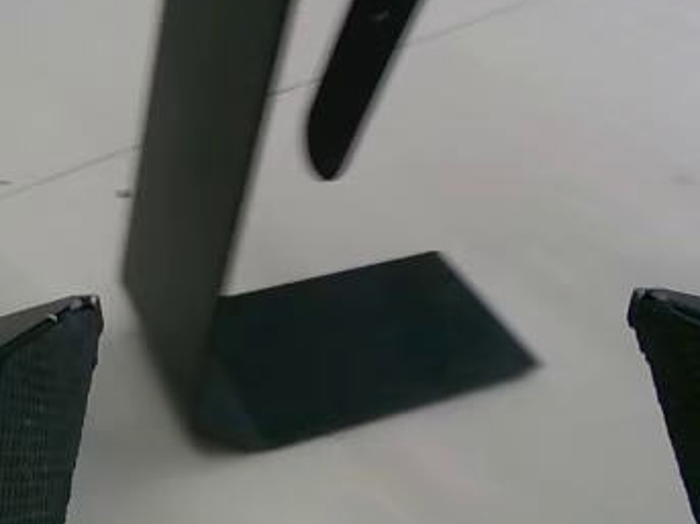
- Which one is closer up, point <68, 418> or point <258, 76>?
- point <68, 418>
- Which is at less depth: point <190, 461> or point <364, 325>?
- point <190, 461>
- What's the depth to point <129, 406> in mm?
- 202 mm
- Which one is less deep in the scene, point <333, 278> or point <347, 502>?
- point <347, 502>
